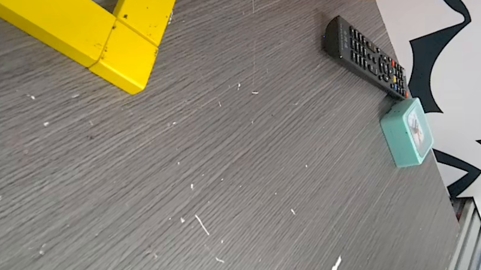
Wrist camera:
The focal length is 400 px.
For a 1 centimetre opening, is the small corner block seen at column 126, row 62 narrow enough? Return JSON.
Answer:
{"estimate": false}
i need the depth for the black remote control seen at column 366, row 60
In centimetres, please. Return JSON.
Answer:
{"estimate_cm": 44.2}
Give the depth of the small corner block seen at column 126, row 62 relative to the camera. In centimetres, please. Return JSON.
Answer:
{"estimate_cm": 23.5}
